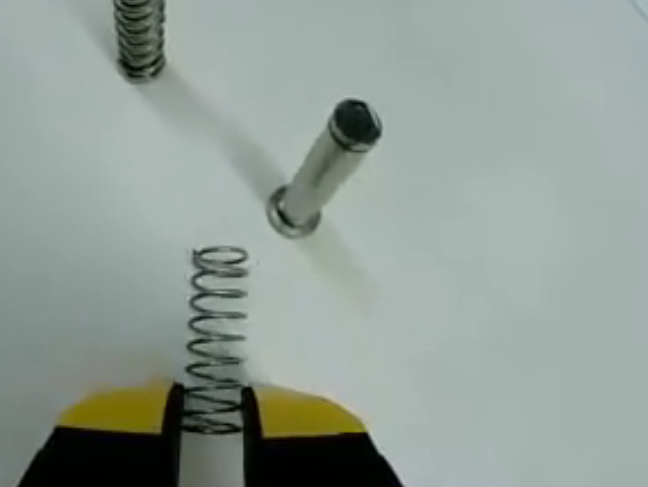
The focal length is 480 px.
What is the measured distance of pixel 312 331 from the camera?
0.477ft

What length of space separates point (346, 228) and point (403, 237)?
0.02m

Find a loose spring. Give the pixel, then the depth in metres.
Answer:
(214,317), 0.137 metres

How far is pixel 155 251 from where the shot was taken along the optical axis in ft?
0.45

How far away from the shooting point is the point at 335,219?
0.517ft

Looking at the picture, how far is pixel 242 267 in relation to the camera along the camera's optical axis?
14.4cm

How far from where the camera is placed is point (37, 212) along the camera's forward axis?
0.13 meters

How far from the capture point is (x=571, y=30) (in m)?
0.24

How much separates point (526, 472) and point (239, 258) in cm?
13.4

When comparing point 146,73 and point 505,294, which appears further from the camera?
point 505,294

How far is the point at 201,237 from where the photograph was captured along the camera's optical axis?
0.467 feet

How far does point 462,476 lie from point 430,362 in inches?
1.71

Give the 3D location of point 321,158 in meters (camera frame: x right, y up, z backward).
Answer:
(0.000, 0.020, -0.110)

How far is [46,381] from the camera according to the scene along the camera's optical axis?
0.383ft

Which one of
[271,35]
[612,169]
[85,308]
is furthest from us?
[612,169]

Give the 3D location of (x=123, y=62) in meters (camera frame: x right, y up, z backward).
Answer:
(-0.066, 0.061, -0.144)

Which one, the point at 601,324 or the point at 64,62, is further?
the point at 601,324

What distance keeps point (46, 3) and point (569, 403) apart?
261 mm
